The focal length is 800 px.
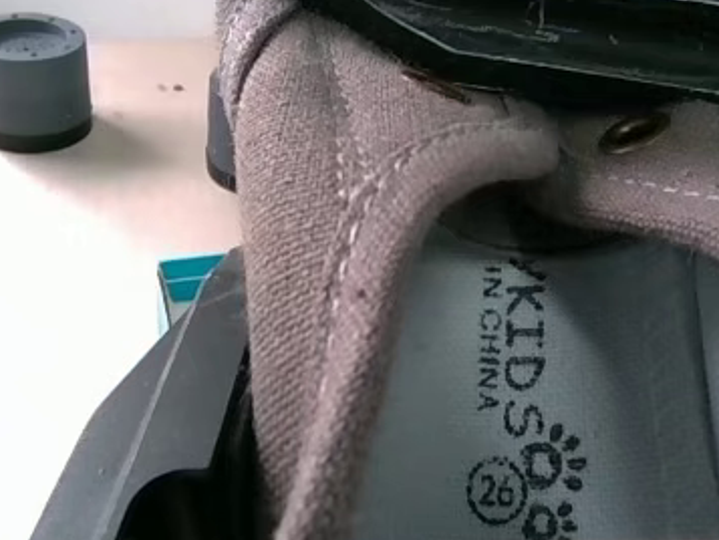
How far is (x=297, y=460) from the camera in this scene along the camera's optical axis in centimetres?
6.2

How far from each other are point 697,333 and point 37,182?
0.356 metres

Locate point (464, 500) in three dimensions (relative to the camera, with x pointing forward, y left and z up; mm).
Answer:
(85, -11, -24)

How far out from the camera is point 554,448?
0.089m

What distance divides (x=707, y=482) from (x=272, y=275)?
4.9 cm

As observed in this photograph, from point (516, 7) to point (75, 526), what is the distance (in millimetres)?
58

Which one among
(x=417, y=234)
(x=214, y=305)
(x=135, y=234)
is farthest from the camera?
(x=135, y=234)

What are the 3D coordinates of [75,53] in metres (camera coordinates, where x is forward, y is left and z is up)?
(0.377, 0.131, 0.101)

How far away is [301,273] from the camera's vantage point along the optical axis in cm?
6.5

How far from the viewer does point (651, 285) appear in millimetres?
82

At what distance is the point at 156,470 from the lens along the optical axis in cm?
6.3

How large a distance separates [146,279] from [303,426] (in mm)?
281

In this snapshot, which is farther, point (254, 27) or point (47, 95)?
point (47, 95)

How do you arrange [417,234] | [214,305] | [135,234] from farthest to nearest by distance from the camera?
[135,234] > [214,305] > [417,234]

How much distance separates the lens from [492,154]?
67 millimetres

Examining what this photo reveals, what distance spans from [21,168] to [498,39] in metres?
0.360

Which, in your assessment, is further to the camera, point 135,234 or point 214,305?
point 135,234

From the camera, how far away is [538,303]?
89mm

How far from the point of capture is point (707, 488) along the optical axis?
0.079 metres

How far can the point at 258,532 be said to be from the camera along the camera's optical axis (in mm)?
63

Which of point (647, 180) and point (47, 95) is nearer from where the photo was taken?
point (647, 180)

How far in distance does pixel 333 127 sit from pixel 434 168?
10mm

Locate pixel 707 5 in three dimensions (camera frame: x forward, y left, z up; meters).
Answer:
(0.068, -0.032, 0.024)
